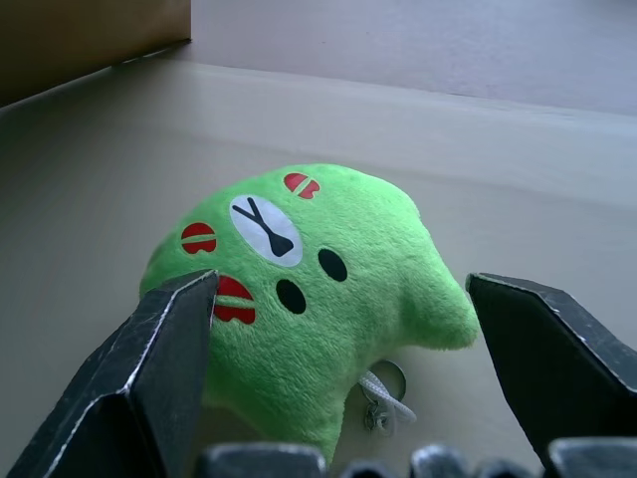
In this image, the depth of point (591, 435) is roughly 62 millimeters.
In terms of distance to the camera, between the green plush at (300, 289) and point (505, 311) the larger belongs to the green plush at (300, 289).
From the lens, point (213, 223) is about 121 millimeters away.
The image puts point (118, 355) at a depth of 63 millimeters.
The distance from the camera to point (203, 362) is 85 millimeters.
